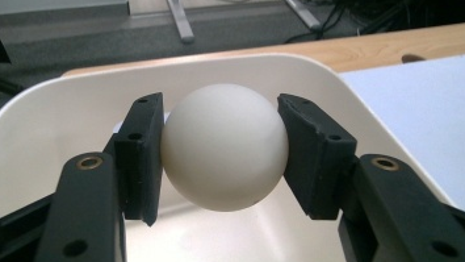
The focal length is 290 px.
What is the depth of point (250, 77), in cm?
17.9
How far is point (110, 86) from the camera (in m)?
0.156
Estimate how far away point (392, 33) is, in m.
0.517
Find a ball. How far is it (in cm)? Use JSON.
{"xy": [223, 150], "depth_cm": 9.5}
